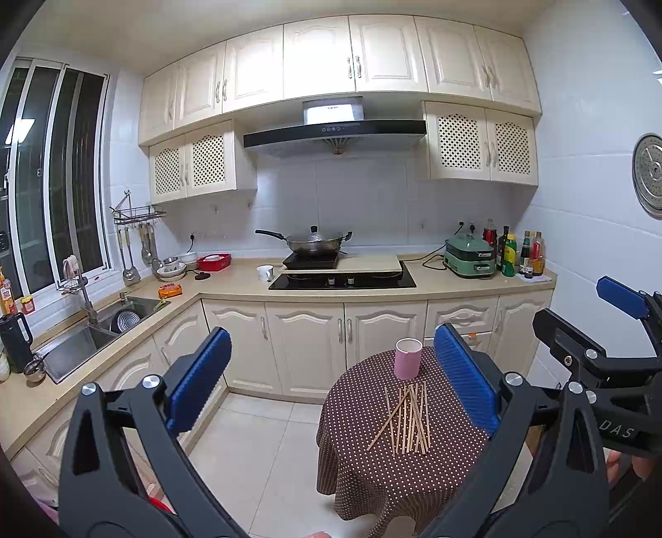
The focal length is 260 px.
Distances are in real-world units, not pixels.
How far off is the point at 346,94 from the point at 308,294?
1.021 metres

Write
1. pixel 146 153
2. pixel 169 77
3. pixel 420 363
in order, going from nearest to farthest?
pixel 420 363
pixel 169 77
pixel 146 153

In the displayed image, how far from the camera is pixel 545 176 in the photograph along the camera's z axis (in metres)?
1.051

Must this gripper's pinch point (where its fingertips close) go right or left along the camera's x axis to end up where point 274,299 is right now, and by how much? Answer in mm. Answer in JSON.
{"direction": "left", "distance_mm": 286}

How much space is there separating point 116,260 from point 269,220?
1.110 meters

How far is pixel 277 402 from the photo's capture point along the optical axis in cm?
142.0

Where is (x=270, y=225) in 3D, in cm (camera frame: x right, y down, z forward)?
(-43.0, -20.8, 173.7)

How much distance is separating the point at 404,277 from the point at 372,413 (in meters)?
0.846

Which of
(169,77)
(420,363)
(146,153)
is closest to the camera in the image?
(420,363)

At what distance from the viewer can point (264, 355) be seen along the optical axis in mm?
1333

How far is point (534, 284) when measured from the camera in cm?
104.6

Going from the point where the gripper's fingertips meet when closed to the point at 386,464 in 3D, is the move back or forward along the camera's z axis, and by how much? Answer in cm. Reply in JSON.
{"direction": "forward", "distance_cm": 27.9}

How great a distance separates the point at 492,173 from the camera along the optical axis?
1180 mm

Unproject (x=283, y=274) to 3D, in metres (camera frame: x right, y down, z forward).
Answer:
(-0.291, 0.112, 1.500)

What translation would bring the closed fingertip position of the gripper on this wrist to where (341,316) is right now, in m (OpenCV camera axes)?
(0.045, 0.260, 1.080)

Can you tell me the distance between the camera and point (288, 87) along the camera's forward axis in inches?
43.21

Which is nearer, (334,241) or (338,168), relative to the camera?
(334,241)

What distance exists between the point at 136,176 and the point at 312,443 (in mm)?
2003

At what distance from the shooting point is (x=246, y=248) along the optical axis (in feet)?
5.929

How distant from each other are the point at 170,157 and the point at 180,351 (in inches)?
48.97

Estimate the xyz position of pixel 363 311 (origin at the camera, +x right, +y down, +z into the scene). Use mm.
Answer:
(147, 265, 1190)

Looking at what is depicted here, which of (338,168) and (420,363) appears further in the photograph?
(338,168)

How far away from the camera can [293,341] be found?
1282 millimetres

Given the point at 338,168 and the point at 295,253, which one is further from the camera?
the point at 338,168

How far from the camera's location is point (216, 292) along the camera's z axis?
4.211 feet

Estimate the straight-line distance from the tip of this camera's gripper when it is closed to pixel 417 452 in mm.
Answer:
543

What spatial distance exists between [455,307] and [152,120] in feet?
7.090
